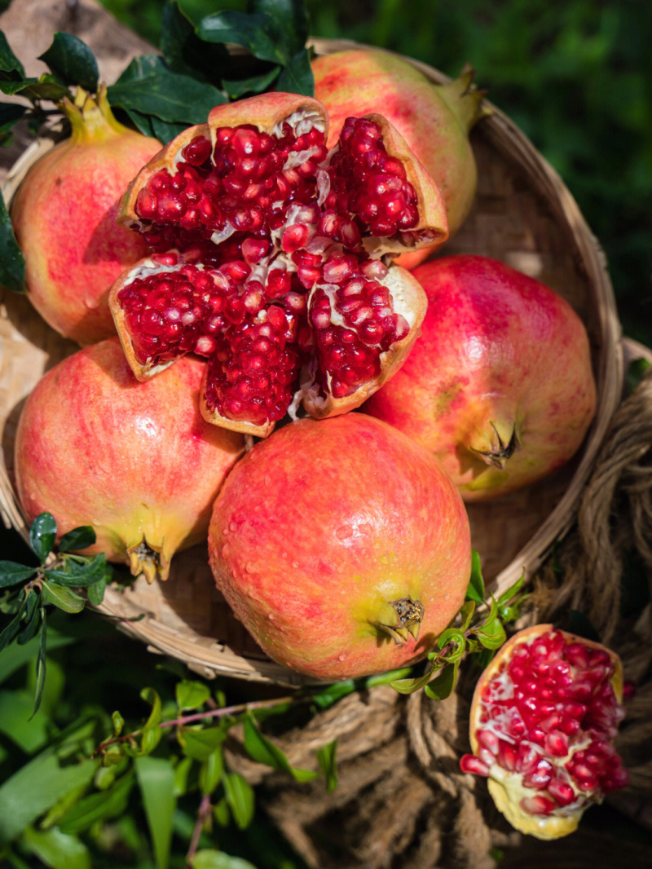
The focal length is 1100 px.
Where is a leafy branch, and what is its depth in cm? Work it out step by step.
Pixel: (467, 636)
Edge pixels: (409, 694), (521, 577)
Span in the image = sqrt((521 - 409)**2 + (694 - 577)**2) = 162 px
True span ~ 5.4 cm
Depth = focal length * true span / span in the image = 1100 * 5.4 / 162 = 36.7 cm
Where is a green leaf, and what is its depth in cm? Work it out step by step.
Pixel: (164, 92)
Edge pixels: (116, 81), (224, 102)
Span in the image = sqrt((224 - 116)**2 + (102 - 81)**2) = 110 px
True span ~ 4.0 cm
Depth = focal length * true span / span in the image = 1100 * 4.0 / 110 = 40.0 cm
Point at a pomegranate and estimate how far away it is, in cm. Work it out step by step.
Pixel: (276, 260)
Edge pixels: (204, 413), (352, 119)
Span in the image = sqrt((352 - 204)**2 + (413 - 119)**2) = 329 px
True span ~ 10.8 cm
Depth = focal length * true span / span in the image = 1100 * 10.8 / 329 = 36.1 cm
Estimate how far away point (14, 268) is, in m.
0.388
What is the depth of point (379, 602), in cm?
33.9
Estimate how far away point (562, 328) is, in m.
0.392
